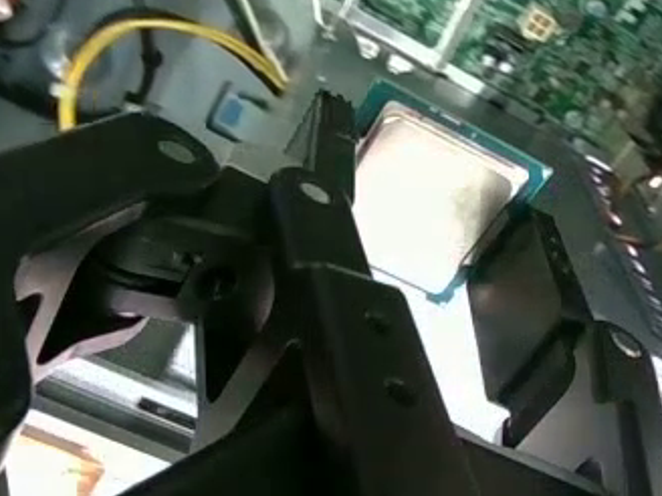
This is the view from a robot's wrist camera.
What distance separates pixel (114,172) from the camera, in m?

approximately 0.100 meters

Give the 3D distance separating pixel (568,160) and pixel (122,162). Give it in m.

approximately 0.278 meters

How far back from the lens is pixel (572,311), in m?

approximately 0.128 meters

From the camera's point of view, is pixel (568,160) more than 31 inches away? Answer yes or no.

no

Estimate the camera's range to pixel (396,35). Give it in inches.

approximately 12.0 inches

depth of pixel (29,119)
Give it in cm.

approximately 35.2 centimeters

